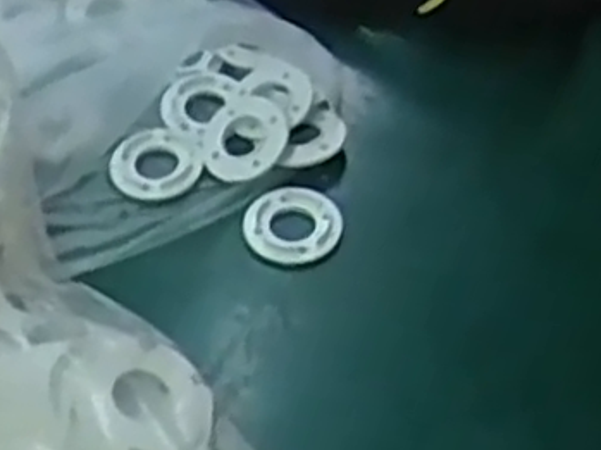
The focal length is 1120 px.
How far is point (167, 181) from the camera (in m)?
0.537
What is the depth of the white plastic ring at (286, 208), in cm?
51.6
